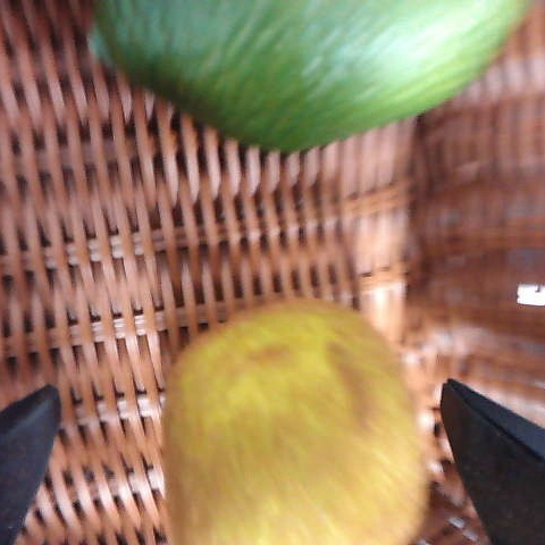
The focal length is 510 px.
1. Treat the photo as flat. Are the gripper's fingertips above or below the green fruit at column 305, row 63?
Below
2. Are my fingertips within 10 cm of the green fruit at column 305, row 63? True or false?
True
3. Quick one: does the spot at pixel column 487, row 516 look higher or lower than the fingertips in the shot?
Lower
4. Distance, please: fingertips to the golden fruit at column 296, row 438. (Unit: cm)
~3.0 cm
